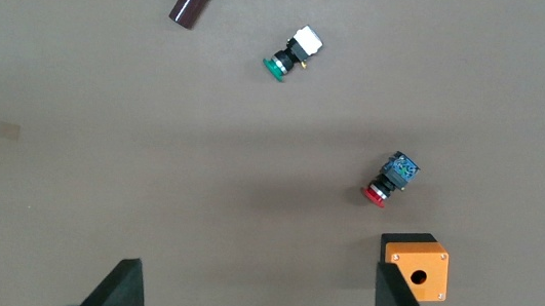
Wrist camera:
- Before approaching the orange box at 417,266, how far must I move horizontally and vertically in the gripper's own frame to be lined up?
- Right 186 mm, down 170 mm
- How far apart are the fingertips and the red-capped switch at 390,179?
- 413 mm
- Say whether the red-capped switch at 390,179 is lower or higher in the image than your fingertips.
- Higher
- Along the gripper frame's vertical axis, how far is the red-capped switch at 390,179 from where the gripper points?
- Down 58 mm
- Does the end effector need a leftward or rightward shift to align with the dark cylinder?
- Left
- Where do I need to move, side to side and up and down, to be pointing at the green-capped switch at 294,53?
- Right 21 mm, up 112 mm
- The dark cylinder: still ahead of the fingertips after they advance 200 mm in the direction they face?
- Yes
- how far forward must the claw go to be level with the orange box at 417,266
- 348 mm
